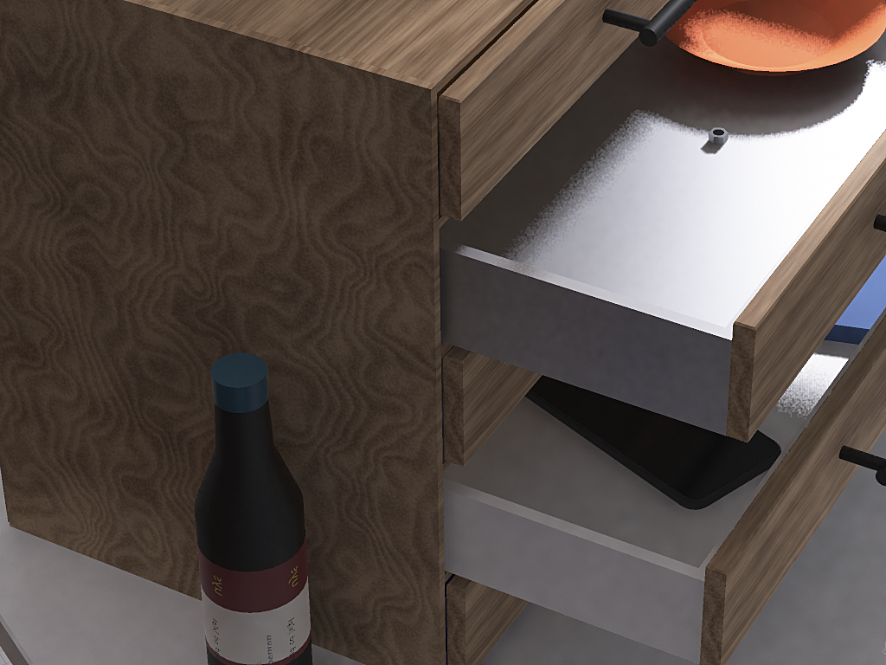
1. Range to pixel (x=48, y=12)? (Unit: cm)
The depth is 144 cm.
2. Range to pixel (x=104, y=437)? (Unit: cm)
The depth is 162 cm.
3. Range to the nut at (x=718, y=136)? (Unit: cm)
The depth is 158 cm.
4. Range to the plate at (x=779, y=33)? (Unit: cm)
The depth is 168 cm.
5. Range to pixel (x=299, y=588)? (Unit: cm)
The depth is 153 cm.
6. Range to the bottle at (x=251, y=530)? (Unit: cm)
The depth is 149 cm.
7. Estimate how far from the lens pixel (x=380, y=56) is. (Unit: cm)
Depth: 137 cm.
